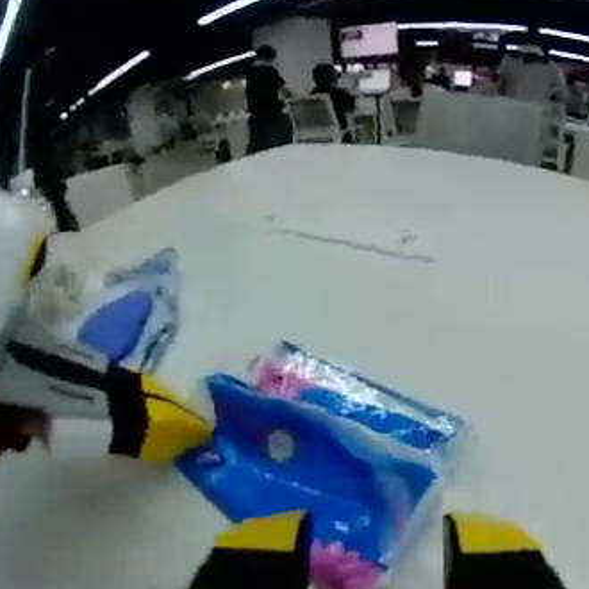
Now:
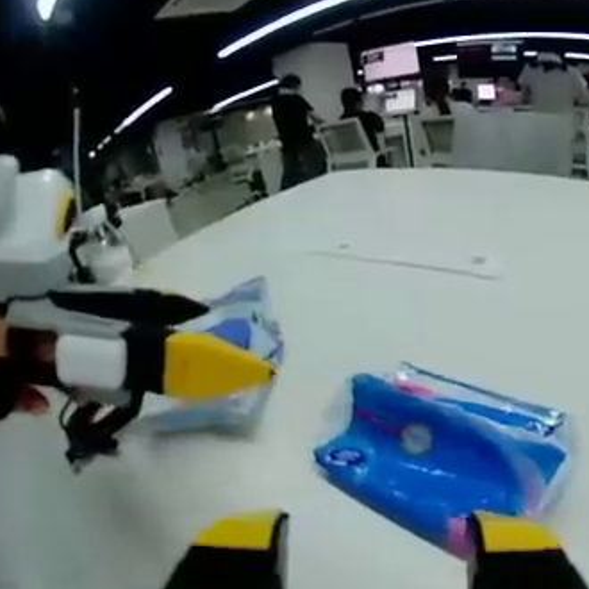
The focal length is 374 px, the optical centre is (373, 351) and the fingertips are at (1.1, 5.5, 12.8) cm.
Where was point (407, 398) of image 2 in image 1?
[272, 402]
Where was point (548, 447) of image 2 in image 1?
[421, 466]
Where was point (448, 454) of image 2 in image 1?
[312, 465]
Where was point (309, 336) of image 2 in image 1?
[212, 308]
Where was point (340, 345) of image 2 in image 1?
[241, 319]
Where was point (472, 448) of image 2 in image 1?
[337, 462]
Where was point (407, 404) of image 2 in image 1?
[272, 408]
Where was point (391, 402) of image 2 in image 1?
[253, 406]
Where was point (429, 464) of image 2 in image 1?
[288, 475]
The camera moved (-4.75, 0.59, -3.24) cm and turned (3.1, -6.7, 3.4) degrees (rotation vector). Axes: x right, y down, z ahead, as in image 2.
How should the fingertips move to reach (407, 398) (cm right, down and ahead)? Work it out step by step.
Match in image 1: (272, 402)
Lens distortion: small
Without the rotation = (272, 402) rotated by (-3.1, 6.7, -3.4) degrees = (321, 426)
Parallax in x = 321 - 407 = -86 px
Pixels from centre = 321 - 373 = -52 px
Depth = (focal length * move right - pixels from centre * move ahead) / parallax = (374 * (-4.75) - (-52) * (-3.24)) / (-86) = (-1776.5 - 168.48) / (-86) = -1944.98 / (-86) = 22.6 cm
Right of the camera = (x - centre x) * depth / focal length = (407 - 373) * 22.6 / 374 = 2.1 cm
Down from the camera = (y - centre y) * depth / focal length = (398 - 351) * 22.6 / 374 = 2.8 cm
Offset = (right, down, depth) - fingertips = (2.1, 2.8, 22.6) - (1.1, 5.5, 12.8) = (1.0, -2.7, 9.8) cm
Between the fingers? no
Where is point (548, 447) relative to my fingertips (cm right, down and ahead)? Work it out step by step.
Match in image 1: (421, 466)
Lens distortion: too large to triangulate
Depth: about 17.0 cm
Right of the camera: about 8.8 cm
Down from the camera: about 4.8 cm
Offset = (right, down, depth) - fingertips = (8.8, 4.8, 17.0) - (1.1, 5.5, 12.8) = (7.7, -0.7, 4.2) cm
Between the fingers? no
